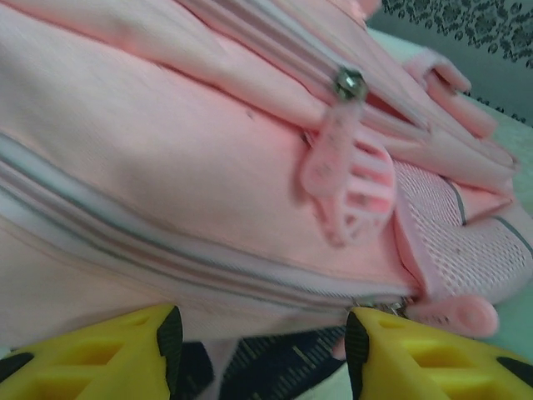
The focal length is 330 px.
What's the move from fingertips to the metal zipper slider at (350, 83), per gripper axis?
right: 0.027 m, up: 0.061 m, forward: 0.039 m

